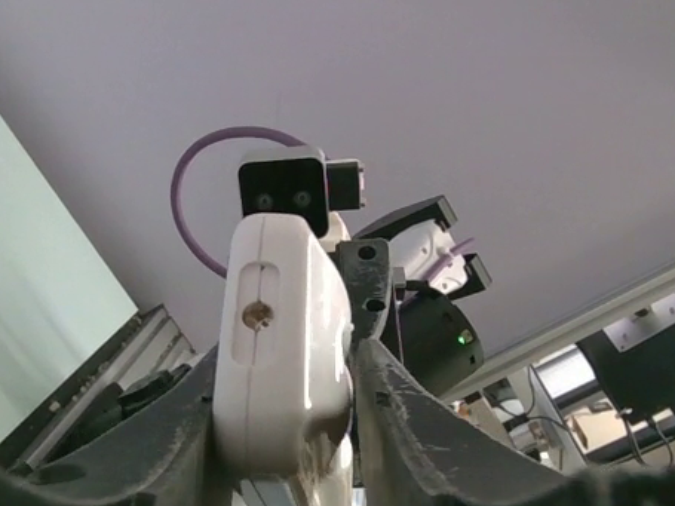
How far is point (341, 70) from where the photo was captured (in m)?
0.767

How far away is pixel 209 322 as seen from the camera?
86.9 cm

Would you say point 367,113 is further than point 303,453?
Yes

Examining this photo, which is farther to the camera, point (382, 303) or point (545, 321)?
point (545, 321)

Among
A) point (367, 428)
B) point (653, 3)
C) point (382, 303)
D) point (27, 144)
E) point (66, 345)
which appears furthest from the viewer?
point (27, 144)

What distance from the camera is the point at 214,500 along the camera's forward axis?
8.7 cm

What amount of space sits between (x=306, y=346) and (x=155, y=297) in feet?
2.591

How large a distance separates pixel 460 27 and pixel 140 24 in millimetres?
377

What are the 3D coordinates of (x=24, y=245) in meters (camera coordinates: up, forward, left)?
(0.008, 0.677, 0.341)

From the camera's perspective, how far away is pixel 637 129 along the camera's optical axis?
77.8 centimetres

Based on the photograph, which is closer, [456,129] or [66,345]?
[66,345]

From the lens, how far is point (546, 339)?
84.4 centimetres

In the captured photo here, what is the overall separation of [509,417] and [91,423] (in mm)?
712

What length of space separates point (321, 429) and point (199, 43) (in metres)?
0.727

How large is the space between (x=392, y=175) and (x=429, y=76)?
4.94 inches

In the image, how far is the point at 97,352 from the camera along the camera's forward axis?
70.4 centimetres

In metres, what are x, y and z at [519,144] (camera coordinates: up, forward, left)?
(0.131, 0.787, -0.220)

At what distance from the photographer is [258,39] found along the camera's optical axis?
0.758 meters

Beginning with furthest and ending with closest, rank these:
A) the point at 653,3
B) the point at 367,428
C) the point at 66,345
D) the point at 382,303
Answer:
the point at 653,3
the point at 66,345
the point at 382,303
the point at 367,428

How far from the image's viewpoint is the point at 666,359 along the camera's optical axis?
0.913m

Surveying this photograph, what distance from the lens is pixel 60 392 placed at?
0.612 m

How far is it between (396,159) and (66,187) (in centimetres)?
42.6

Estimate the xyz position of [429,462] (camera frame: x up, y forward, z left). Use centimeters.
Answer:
(-2.5, 7.6, -1.1)
